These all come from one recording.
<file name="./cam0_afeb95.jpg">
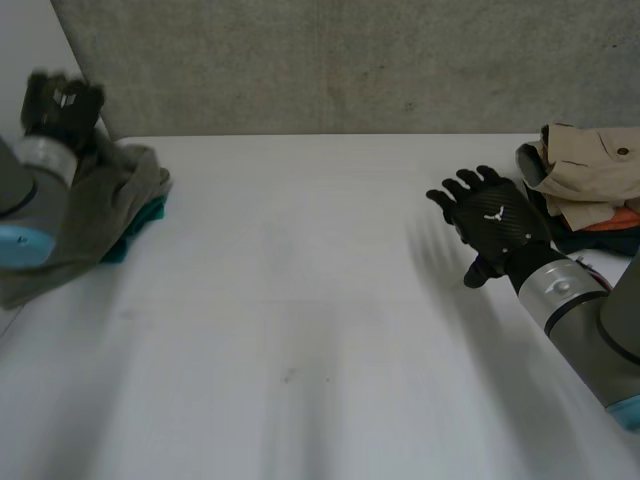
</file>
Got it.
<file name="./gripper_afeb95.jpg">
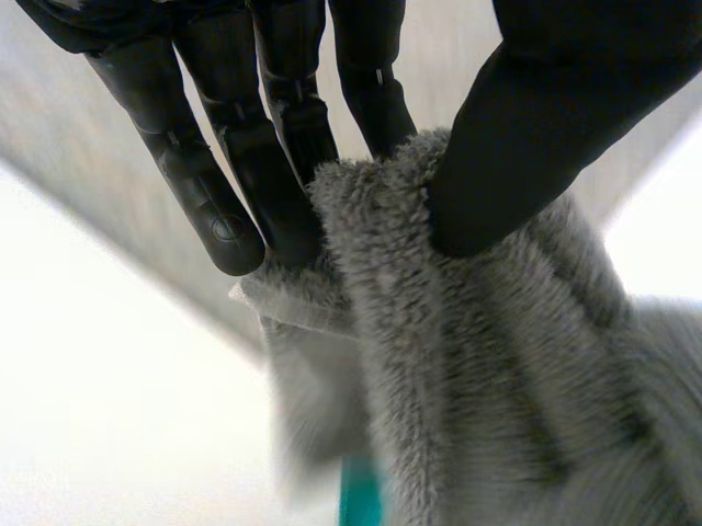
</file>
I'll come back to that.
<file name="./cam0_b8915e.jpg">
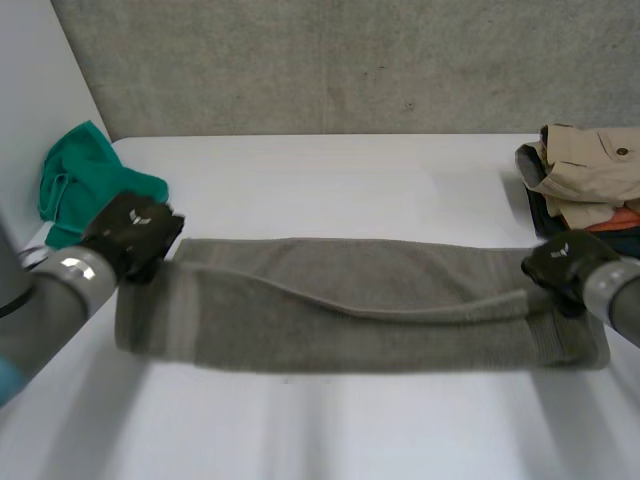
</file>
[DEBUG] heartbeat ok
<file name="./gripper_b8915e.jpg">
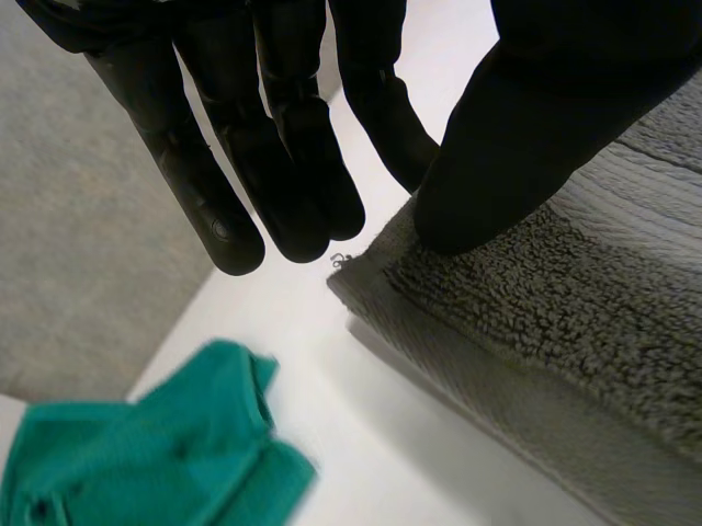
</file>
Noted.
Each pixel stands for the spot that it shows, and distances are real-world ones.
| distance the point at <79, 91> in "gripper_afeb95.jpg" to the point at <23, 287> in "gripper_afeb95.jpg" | 0.242 m |
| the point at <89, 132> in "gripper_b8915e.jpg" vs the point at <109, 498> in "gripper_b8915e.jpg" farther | the point at <89, 132> in "gripper_b8915e.jpg" |
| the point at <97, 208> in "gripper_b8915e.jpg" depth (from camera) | 0.578 m |
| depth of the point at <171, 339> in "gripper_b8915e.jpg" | 0.636 m |
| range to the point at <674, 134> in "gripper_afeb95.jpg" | 0.506 m |
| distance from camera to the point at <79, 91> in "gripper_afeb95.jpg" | 0.498 m |
